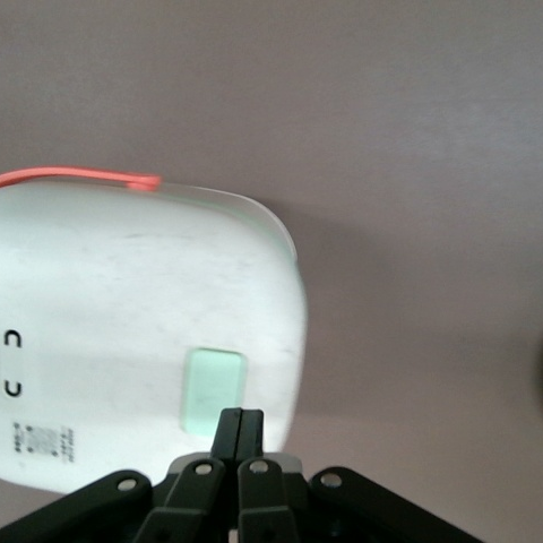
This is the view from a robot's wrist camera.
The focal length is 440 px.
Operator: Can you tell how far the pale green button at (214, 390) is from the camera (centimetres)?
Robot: 19.7 cm.
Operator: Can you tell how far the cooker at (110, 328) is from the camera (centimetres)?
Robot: 18.9 cm.
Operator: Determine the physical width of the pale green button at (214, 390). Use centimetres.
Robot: 2.8 cm.
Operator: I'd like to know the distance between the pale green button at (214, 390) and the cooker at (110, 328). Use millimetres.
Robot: 54 mm.
